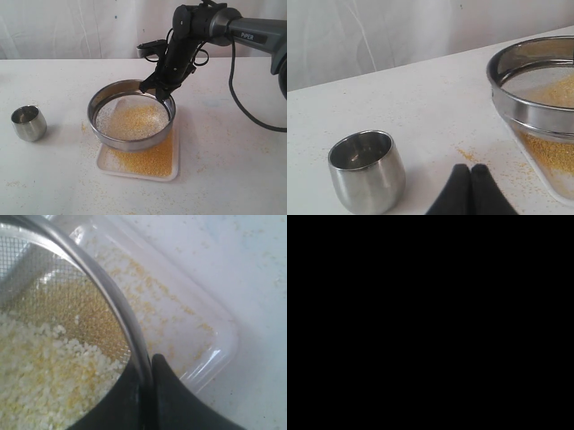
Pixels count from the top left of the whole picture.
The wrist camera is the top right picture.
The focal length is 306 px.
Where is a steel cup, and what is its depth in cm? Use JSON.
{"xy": [368, 171], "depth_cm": 30.7}
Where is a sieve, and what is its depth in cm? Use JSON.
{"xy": [572, 115], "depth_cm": 33.0}
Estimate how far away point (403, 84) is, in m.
0.636
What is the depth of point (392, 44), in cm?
77.0
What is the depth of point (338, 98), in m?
0.611
